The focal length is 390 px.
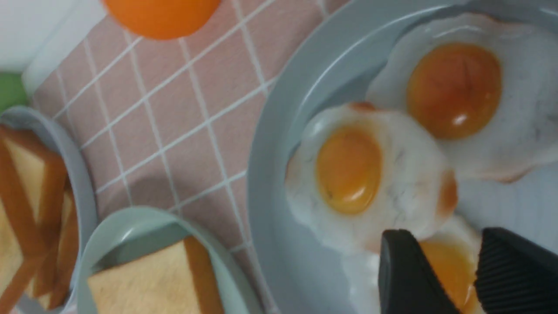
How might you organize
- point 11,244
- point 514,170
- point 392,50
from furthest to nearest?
1. point 11,244
2. point 392,50
3. point 514,170

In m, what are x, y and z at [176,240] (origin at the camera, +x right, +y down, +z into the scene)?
(-0.074, 0.051, 0.265)

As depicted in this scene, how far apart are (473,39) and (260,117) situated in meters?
0.100

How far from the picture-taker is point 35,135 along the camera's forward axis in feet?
1.160

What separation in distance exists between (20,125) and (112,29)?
143 millimetres

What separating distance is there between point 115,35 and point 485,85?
25.8 cm

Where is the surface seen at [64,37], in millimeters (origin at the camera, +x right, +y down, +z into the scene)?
(-189, -107, 336)

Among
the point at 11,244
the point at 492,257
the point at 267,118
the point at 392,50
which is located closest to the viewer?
the point at 492,257

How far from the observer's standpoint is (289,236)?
0.210 metres

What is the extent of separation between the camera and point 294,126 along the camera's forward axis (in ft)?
0.674

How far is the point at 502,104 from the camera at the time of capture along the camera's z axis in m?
0.153

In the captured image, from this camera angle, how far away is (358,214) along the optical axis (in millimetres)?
178

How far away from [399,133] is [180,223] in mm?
161

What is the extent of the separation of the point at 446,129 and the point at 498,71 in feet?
0.094

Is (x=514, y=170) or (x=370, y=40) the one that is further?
(x=370, y=40)

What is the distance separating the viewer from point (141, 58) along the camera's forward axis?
281 mm

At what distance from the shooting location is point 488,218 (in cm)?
16.0

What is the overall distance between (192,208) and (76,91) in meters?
0.159

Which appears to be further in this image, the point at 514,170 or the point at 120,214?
the point at 120,214

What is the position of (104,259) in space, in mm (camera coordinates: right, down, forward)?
(-140, 73, 304)

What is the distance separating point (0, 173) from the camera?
0.310 m

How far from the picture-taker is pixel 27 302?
1.200ft

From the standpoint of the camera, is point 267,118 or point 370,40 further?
point 267,118
